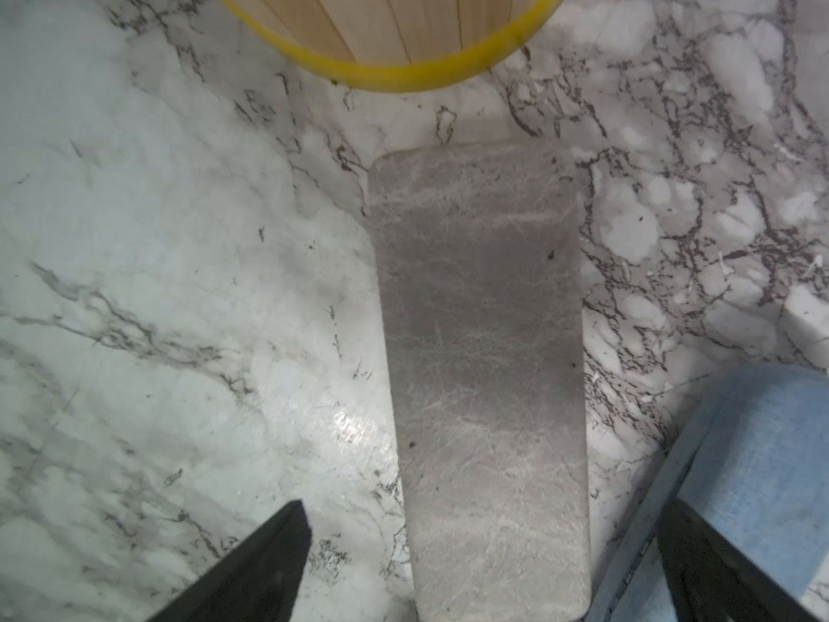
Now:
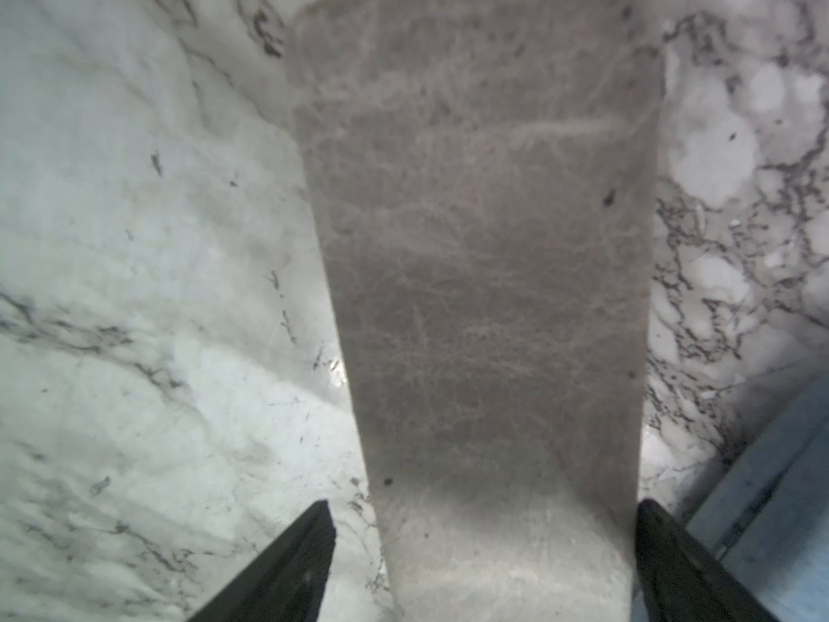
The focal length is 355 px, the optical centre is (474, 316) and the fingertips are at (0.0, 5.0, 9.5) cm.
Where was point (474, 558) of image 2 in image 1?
[471, 508]
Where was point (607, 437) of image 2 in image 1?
[561, 409]
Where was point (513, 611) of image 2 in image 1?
[500, 556]
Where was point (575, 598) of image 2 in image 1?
[546, 544]
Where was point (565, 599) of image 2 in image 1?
[539, 544]
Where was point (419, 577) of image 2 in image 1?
[431, 526]
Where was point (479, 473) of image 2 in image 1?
[475, 437]
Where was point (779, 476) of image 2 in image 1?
[694, 453]
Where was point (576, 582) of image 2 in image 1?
[546, 529]
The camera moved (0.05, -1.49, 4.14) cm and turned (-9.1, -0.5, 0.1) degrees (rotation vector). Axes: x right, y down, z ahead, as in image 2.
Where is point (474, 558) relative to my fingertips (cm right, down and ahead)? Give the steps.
Same point in image 1: (471, 508)
Lens distortion: small
Corrected for the turn = (471, 508) rotated by (9.1, 0.5, -0.1) degrees = (474, 440)
Parallax in y = 440 - 558 = -118 px
Pixels from centre = 440 - 316 = 124 px
Depth = (focal length * move down - pixels from centre * move ahead) / parallax = (355 * (-1.49) - 124 * 4.14) / (-118) = (-528.95 - 513.36) / (-118) = -1042.31 / (-118) = 8.8 cm
Right of the camera: about 0.0 cm
Down from the camera: about 5.6 cm
Offset = (right, down, depth) - fingertips = (0.0, 5.6, 8.8) - (0.0, 5.0, 9.5) = (0.0, 0.6, -0.7) cm
Would closing now pinch that exact spot? yes
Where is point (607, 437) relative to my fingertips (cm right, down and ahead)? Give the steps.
Same point in image 1: (561, 409)
Lens distortion: small
Corrected for the turn = (561, 409) rotated by (9.1, 0.5, -0.1) degrees = (562, 351)
Parallax in y = 351 - 437 = -86 px
Pixels from centre = 351 - 316 = 35 px
Depth = (focal length * move down - pixels from centre * move ahead) / parallax = (355 * (-1.49) - 35 * 4.14) / (-86) = (-528.95 - 144.9) / (-86) = -673.85 / (-86) = 7.8 cm
Right of the camera: about 2.9 cm
Down from the camera: about 2.5 cm
Offset = (right, down, depth) - fingertips = (2.9, 2.5, 7.8) - (0.0, 5.0, 9.5) = (2.9, -2.5, -1.7) cm
Would closing now pinch that exact spot? no
